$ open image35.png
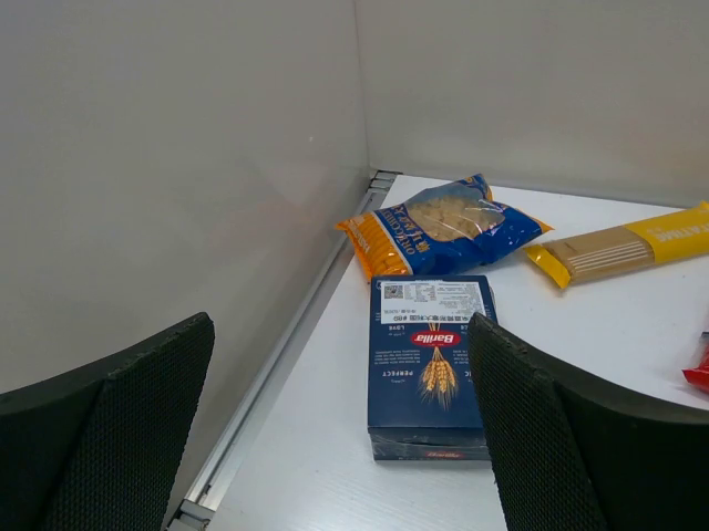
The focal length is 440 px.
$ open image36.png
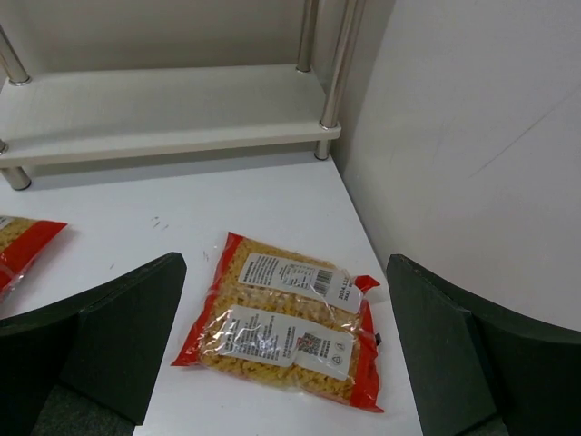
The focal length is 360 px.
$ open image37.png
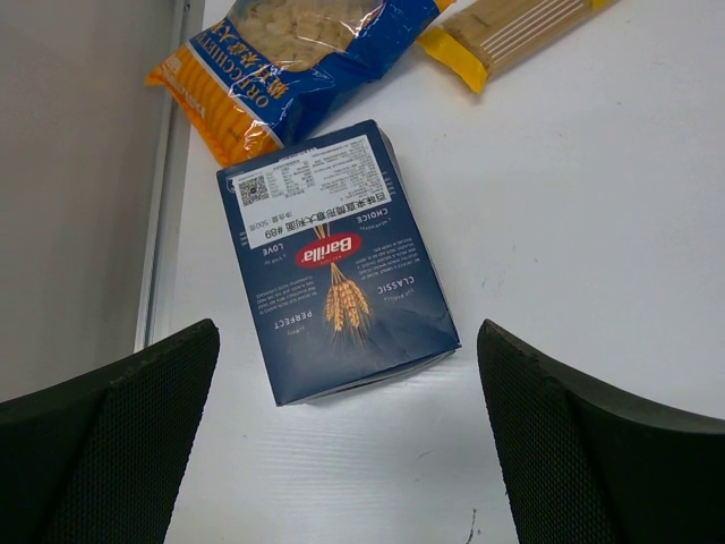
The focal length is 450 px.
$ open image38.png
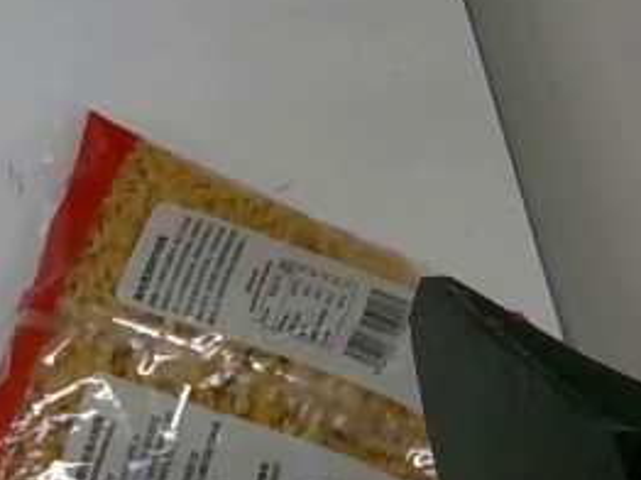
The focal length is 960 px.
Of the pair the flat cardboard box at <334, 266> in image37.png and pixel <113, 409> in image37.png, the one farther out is the flat cardboard box at <334, 266> in image37.png.
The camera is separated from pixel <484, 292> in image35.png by 497 millimeters.
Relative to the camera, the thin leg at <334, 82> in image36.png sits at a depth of 500 millimeters.
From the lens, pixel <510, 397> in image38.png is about 112 millimeters away.
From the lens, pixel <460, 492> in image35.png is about 412 millimeters away.
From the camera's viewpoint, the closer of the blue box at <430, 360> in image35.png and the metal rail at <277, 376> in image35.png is the blue box.
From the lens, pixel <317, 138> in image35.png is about 632 millimeters away.
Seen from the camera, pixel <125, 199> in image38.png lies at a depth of 371 millimeters.
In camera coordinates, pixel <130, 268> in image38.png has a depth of 351 millimeters.
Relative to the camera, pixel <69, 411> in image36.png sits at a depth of 77 millimeters.
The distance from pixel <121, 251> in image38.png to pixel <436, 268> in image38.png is 150 millimeters.
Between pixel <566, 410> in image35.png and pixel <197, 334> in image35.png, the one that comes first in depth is pixel <566, 410> in image35.png.
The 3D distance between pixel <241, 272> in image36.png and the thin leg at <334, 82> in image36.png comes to 292 millimeters.
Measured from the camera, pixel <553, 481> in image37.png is 84 millimeters away.
